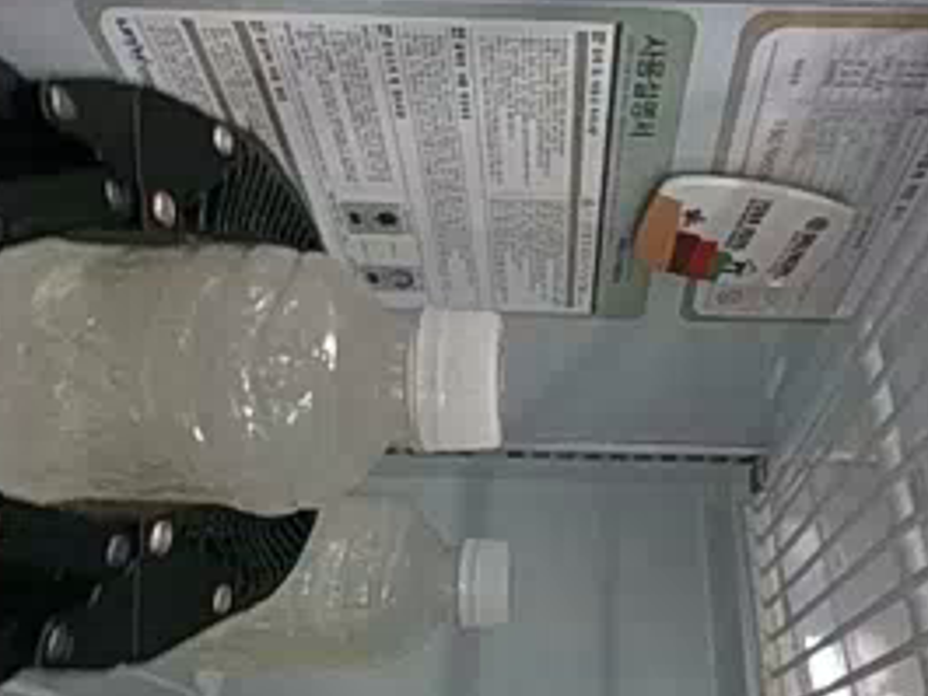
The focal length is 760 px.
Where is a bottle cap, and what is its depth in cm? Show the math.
Location: (485, 571)
Edge pixels: (485, 540), (485, 624)
Span in the image = 624 − 540 = 84 px
True span ≈ 2.8 cm
Distance = focal length × true span / span in the image = 760 × 2.8 / 84 = 25.3 cm
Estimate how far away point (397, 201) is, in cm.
25.8
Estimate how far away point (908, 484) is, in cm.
24.6
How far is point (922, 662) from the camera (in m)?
0.22
